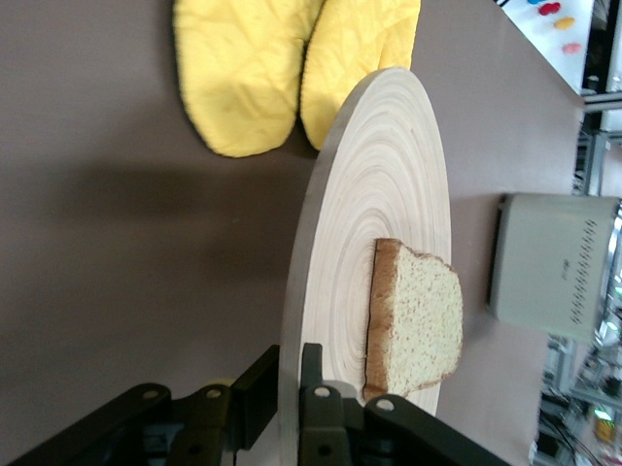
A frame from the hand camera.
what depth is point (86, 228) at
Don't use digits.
two hundred millimetres
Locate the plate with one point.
(360, 223)
